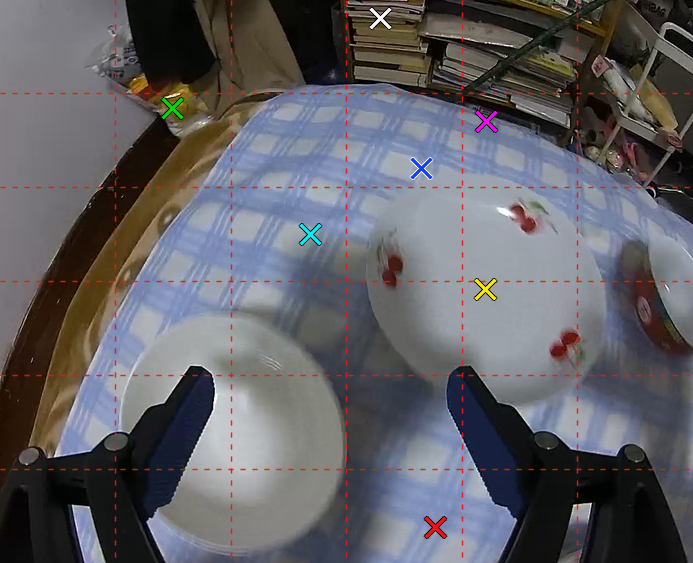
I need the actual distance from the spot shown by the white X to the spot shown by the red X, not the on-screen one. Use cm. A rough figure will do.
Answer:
95
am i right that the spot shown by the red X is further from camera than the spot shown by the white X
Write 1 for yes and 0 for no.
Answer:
0
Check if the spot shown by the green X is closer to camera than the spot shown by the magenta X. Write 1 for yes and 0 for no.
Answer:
0
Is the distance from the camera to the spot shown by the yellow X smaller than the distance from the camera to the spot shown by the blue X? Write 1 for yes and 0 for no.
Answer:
1
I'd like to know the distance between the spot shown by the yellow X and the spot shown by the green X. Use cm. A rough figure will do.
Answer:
94
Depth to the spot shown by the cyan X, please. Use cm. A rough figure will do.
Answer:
27
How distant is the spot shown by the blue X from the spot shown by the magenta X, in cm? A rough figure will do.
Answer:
12
